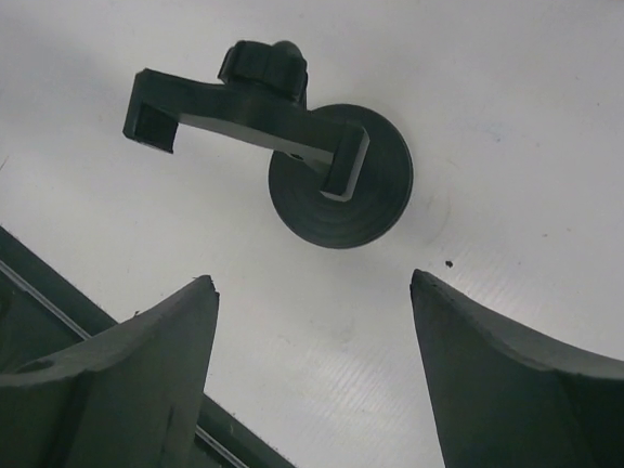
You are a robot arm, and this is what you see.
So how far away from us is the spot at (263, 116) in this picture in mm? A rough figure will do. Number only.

124

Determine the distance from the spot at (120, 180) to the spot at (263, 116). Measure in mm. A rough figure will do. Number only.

294

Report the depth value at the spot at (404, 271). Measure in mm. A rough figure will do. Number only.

324

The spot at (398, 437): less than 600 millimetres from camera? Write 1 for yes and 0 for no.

1

